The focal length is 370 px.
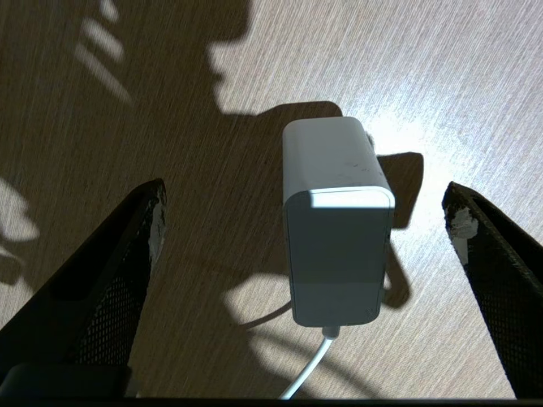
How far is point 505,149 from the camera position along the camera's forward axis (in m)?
0.14

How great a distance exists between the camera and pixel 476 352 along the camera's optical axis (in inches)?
6.43

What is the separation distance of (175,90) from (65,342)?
0.326ft

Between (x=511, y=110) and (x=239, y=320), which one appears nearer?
(x=511, y=110)

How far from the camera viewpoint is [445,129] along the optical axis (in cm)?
13.5

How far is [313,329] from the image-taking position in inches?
6.52

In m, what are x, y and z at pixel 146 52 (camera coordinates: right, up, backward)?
(-0.045, 0.055, -0.134)

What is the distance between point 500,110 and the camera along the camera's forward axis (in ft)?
0.43

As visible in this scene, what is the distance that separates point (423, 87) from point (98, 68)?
0.391ft

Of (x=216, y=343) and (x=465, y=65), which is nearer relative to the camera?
(x=465, y=65)

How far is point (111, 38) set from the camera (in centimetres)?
13.4

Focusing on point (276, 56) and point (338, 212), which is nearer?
point (338, 212)

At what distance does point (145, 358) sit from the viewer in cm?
17.7

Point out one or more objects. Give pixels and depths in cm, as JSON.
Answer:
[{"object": "white block adapter", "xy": [334, 226], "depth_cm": 9.3}]

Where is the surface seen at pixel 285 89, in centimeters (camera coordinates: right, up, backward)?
(0.5, 4.2, -13.5)

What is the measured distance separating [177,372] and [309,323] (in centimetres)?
9.6

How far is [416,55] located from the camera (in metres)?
0.13

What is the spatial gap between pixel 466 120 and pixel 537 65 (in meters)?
0.03
